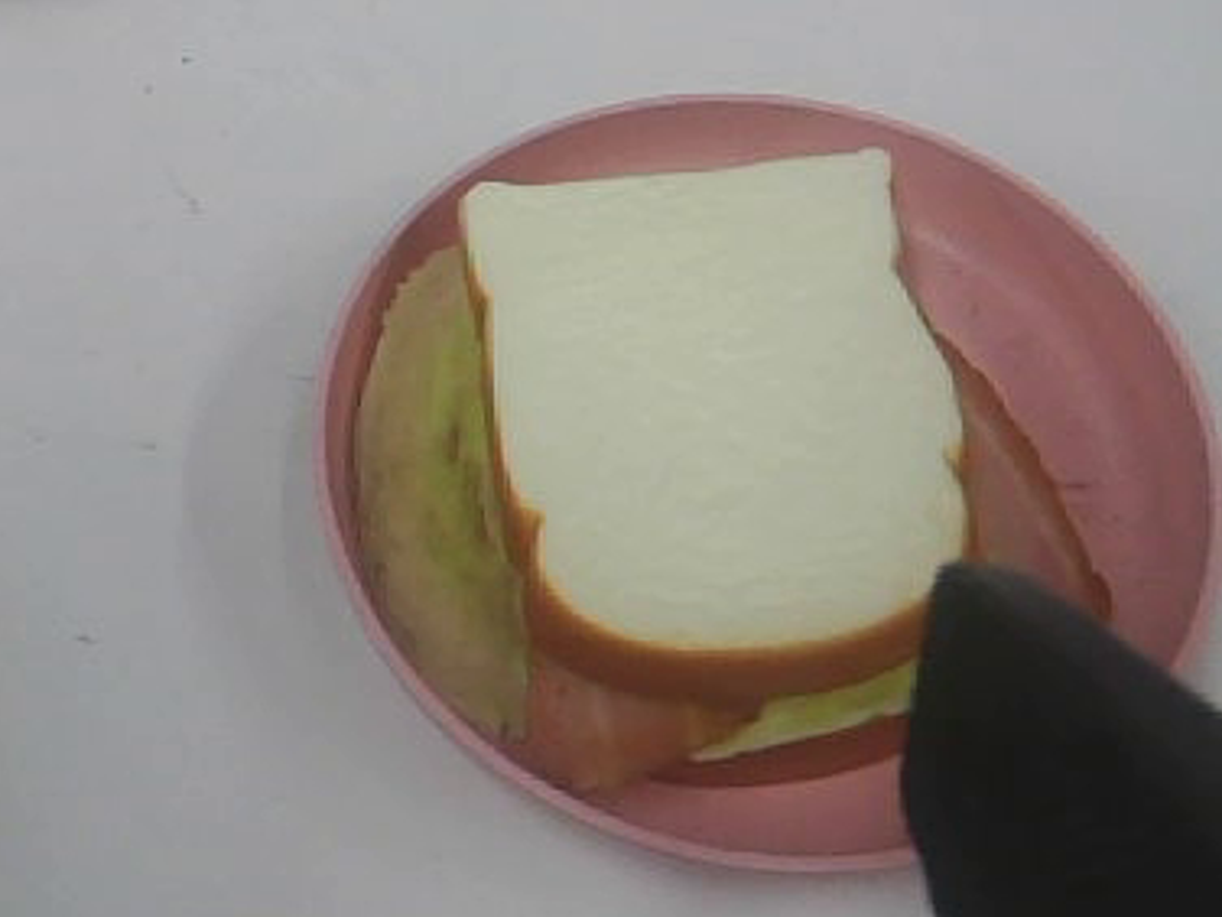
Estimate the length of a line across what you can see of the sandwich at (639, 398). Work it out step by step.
Physical span ≈ 14.7 cm
Edges: (533, 187), (820, 755)
Span in pixels = √((820 - 533)² + (755 - 187)²) = 636 px
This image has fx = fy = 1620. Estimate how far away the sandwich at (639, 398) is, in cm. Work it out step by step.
Distance from the camera = focal length · physical span / span in pixels = 1620 · 14.7 / 636 = 37.4 cm
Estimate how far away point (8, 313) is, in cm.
45.3
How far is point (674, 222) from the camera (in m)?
0.39
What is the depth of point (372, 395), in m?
0.41
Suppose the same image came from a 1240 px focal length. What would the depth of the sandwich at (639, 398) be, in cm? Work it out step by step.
Distance from the camera = focal length · physical span / span in pixels = 1240 · 14.7 / 636 = 28.7 cm
